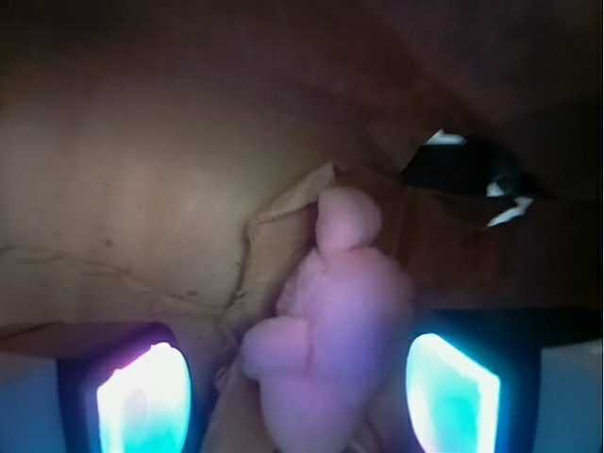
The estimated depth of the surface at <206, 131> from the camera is 10.7 centimetres.
